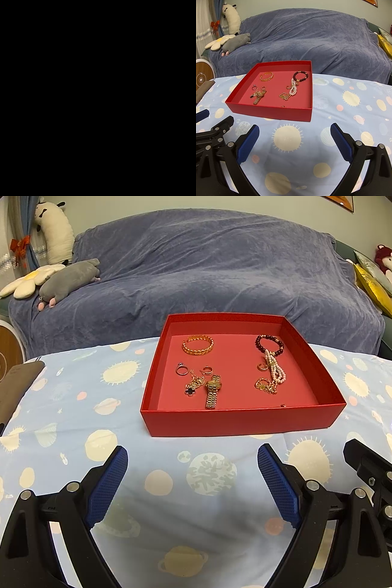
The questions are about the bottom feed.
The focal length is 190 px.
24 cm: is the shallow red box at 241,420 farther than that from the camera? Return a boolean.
False
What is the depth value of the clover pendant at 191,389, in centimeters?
I'd estimate 26.2 cm.
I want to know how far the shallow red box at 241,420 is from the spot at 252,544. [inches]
approx 5.0 in
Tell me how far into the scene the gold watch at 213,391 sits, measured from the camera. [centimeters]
Looks like 25.3 cm.
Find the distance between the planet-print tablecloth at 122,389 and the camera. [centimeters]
It's about 26.7 cm away.
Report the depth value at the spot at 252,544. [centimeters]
The depth is 12.4 cm.
